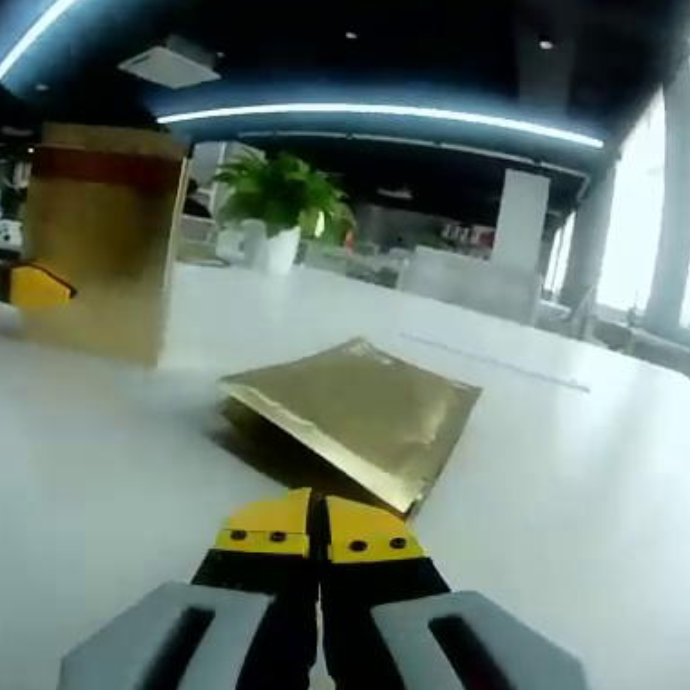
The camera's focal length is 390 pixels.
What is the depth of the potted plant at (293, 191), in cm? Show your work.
True size: about 24.0 cm
Edge pixels: (244, 227), (321, 172)
Size in the image = sqrt((321 - 244)^2 + (227 - 172)^2) = 95 px
Depth = focal length * true size / size in the image = 390 * 24.0 / 95 = 98.5 cm
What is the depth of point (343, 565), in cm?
7.1
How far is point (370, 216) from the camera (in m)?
5.869
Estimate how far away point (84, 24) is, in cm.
246.4
